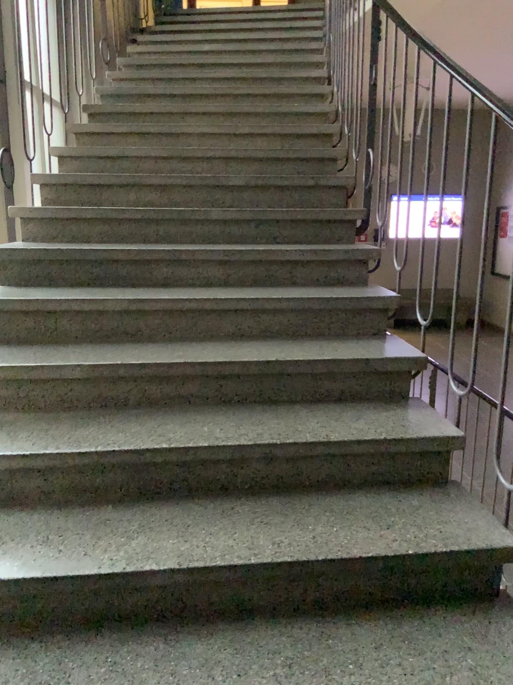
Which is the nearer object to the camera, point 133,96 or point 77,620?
point 77,620

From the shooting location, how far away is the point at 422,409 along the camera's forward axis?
1854 millimetres

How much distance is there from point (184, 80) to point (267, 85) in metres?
0.64

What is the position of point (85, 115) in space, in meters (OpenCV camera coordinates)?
(-1.06, -1.37, 3.55)

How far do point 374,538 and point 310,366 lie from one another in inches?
25.0

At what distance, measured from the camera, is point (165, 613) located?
1.32 m

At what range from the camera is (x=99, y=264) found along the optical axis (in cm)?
237

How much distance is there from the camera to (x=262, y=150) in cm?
318

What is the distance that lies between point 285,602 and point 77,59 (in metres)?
3.43

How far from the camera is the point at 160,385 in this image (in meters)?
1.85

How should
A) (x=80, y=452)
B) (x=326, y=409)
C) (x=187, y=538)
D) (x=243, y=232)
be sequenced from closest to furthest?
(x=187, y=538), (x=80, y=452), (x=326, y=409), (x=243, y=232)

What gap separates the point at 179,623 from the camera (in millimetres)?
1313

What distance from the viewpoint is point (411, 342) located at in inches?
82.6

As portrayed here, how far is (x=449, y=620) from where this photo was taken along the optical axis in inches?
51.9

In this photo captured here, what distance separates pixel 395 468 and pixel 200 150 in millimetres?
2224

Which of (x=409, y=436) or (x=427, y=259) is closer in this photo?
(x=409, y=436)

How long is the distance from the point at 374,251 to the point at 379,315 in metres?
0.38

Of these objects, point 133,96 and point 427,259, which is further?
point 133,96

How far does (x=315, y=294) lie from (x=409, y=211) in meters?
0.46

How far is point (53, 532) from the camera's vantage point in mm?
1395

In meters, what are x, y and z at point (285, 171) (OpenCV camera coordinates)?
(0.16, -0.86, 2.99)

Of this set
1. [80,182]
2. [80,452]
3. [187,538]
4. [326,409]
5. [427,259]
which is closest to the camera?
[187,538]

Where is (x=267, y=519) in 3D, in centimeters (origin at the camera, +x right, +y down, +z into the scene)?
(3, 47, 146)
